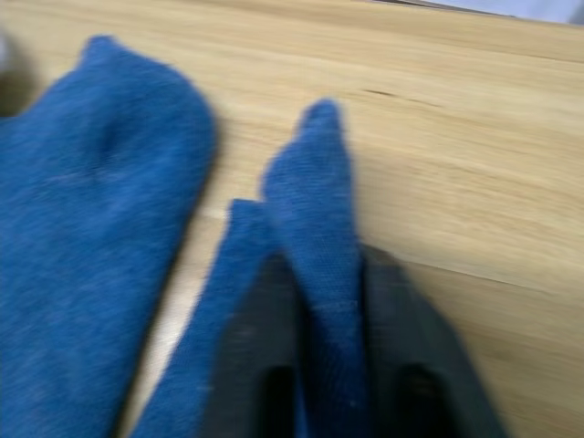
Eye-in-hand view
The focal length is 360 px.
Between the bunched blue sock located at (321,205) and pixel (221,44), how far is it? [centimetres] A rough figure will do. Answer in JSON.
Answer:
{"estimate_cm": 12}
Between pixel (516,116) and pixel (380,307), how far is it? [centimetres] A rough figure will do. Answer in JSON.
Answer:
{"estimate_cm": 11}
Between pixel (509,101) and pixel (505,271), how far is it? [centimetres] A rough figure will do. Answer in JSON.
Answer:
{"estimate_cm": 7}
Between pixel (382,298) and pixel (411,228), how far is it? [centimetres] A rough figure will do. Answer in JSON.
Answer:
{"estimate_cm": 5}
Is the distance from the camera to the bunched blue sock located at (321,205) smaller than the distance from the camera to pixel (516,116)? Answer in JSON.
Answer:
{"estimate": true}
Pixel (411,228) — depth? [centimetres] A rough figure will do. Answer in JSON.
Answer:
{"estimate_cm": 12}
